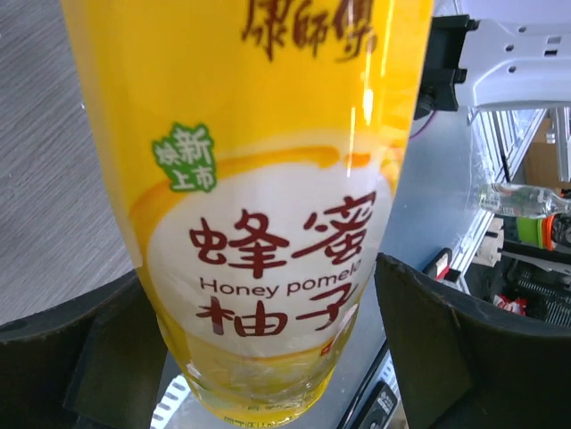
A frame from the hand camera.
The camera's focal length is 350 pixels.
Report the depth difference of point x=451, y=24 with respect to point x=36, y=61. I need it in m.

0.076 meters

From the camera, how far is point x=542, y=174? I need it in m.

2.852 meters

In the actual world, point x=387, y=374 is how far from point x=0, y=256? I need it in m.

0.588 meters

Point x=387, y=374 — depth? I need it in m.

0.615 meters

Looking at this photo, what's the depth of point x=16, y=215? I need it in m.

0.246 meters

